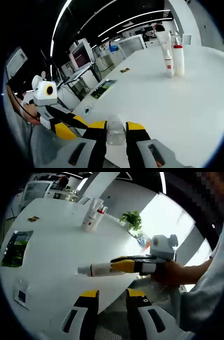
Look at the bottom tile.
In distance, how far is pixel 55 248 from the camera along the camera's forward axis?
18.0cm

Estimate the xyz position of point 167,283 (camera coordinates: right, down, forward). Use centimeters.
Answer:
(16.0, 8.1, 16.5)

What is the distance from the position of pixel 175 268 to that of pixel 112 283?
19.6cm

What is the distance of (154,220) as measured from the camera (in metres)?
2.026

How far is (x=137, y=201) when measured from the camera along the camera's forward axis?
206.7 cm

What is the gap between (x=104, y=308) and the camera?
153 mm

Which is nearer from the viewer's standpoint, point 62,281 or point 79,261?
point 62,281

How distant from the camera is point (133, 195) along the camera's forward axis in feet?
6.676

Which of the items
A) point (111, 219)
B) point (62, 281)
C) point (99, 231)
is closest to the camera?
point (62, 281)

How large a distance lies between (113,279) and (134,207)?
277.3cm

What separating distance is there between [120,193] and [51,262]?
3240 millimetres

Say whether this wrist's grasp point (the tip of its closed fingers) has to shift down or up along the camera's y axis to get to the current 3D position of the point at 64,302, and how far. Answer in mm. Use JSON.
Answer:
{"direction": "down", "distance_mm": 47}

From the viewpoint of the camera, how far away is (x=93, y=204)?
0.285 metres

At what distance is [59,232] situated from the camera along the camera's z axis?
0.232 m

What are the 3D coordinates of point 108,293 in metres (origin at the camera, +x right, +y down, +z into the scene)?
(-0.015, 0.109, 0.194)

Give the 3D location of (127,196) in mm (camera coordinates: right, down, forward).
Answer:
(538, -2249, 2135)

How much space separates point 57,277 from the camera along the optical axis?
137 mm

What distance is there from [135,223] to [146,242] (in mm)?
344

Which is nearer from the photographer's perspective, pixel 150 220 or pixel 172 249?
pixel 172 249

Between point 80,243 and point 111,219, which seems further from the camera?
point 111,219

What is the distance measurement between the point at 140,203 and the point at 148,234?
3.987 ft

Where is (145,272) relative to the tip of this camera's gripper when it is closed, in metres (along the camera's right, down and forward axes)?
(0.072, -0.015, 0.023)

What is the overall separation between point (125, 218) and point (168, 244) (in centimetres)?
111.0

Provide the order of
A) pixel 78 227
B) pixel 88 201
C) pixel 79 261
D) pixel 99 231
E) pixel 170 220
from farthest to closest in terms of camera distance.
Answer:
pixel 88 201
pixel 170 220
pixel 99 231
pixel 78 227
pixel 79 261

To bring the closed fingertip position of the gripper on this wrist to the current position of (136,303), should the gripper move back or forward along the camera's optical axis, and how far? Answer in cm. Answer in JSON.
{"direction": "back", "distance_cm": 5.5}

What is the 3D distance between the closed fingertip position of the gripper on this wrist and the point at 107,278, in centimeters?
11.5

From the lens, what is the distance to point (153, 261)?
15.0 centimetres
